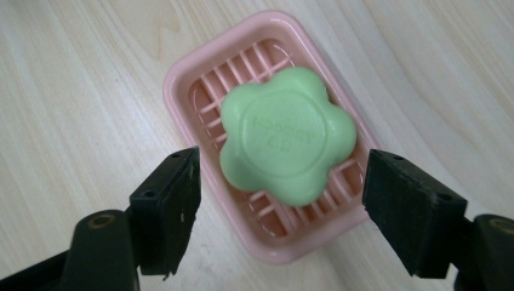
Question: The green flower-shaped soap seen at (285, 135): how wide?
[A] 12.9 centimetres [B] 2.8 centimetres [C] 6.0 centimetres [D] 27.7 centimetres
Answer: [C] 6.0 centimetres

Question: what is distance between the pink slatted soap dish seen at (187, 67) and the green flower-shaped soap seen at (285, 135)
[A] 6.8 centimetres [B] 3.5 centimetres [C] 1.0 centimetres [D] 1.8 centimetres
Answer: [A] 6.8 centimetres

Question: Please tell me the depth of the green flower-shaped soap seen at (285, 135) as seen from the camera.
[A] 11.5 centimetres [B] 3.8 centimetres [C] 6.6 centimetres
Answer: [A] 11.5 centimetres

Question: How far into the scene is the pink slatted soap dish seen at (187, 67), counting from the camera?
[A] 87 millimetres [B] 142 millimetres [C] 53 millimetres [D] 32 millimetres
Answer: [B] 142 millimetres

